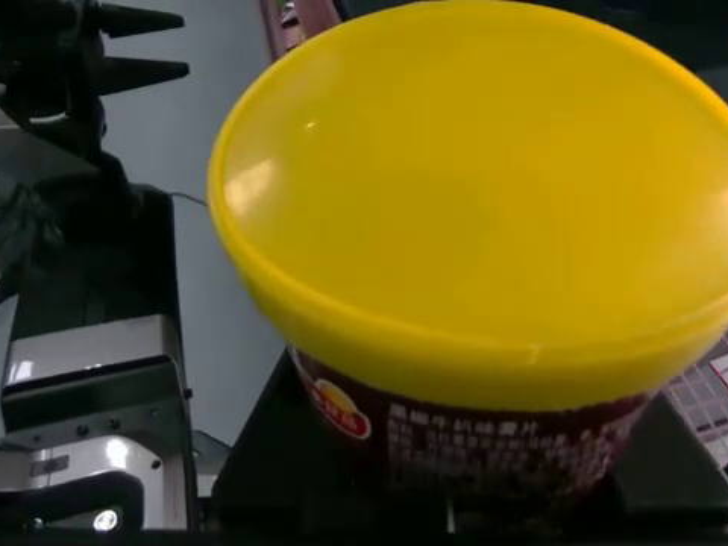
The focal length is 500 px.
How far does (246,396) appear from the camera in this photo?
1.23 meters

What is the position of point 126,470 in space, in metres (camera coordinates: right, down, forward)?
(-0.191, 0.160, 0.420)

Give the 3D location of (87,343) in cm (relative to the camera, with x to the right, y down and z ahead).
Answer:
(-25.1, 6.4, 47.7)

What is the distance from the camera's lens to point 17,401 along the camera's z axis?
0.45 metres

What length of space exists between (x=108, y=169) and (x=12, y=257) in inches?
47.72

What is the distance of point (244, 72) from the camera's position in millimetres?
2117

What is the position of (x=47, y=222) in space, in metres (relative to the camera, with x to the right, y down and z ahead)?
(-0.331, -0.054, 0.552)

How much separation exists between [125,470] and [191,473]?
51mm

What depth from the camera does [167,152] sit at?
1814mm

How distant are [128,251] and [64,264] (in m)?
0.06

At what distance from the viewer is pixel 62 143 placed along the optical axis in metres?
0.49

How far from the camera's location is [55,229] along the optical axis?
1.820 ft

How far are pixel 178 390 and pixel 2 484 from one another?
0.14 m

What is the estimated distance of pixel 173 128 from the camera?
1906mm

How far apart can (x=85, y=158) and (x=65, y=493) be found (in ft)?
0.99

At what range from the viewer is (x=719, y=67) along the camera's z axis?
290 millimetres

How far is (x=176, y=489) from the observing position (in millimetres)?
414

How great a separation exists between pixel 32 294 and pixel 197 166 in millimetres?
1320
